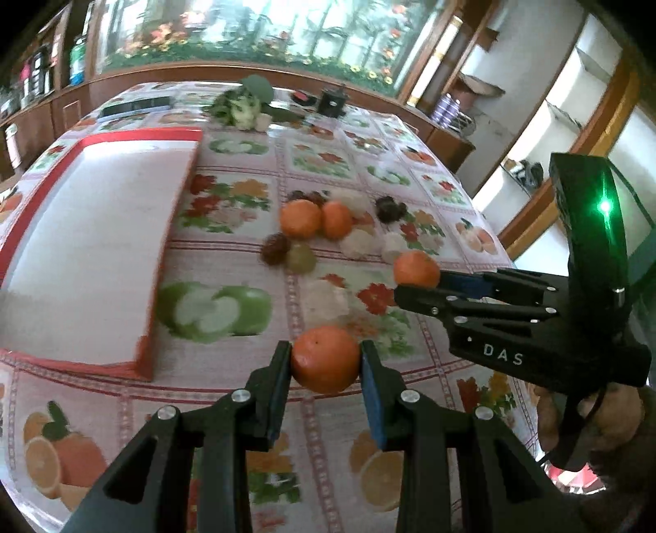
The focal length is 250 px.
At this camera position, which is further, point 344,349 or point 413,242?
point 413,242

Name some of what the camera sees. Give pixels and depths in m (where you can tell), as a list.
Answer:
- green fruit [301, 256]: 0.198 m
- red-rimmed white tray [176, 191]
- flowered tablecloth [205, 369]: 0.141 m

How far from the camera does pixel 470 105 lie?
1.186 meters

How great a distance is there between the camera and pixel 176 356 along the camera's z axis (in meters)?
0.139

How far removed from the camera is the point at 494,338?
89mm

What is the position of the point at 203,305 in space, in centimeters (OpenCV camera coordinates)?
(-8.6, 1.6, 16.6)

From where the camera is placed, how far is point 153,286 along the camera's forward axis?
0.128 m

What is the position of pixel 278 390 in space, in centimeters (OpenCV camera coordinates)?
(-1.7, 3.9, 8.5)

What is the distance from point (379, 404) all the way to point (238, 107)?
43.4 cm

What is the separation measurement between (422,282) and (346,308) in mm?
56

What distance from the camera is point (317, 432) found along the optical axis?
0.139 m

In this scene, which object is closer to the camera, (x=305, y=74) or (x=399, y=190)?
(x=399, y=190)

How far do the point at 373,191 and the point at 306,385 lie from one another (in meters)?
0.296

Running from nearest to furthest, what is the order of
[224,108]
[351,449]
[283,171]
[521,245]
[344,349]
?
[344,349] → [351,449] → [283,171] → [224,108] → [521,245]

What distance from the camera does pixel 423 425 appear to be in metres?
0.063

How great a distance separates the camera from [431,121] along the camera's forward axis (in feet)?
3.937

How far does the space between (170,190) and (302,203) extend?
141mm

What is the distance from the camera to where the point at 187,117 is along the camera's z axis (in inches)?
12.62
